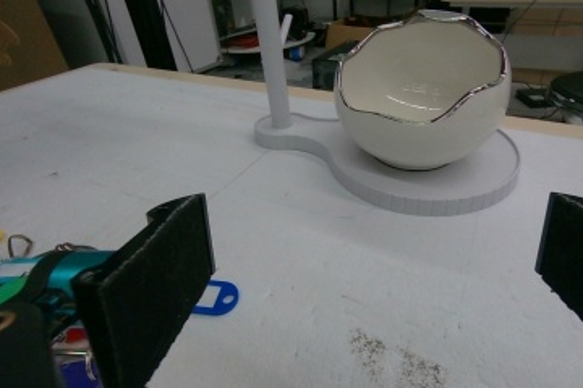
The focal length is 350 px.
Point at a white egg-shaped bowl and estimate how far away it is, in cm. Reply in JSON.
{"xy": [423, 81], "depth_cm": 31.5}
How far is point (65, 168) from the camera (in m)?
0.335
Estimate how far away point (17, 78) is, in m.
1.571
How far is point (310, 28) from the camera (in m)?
3.057
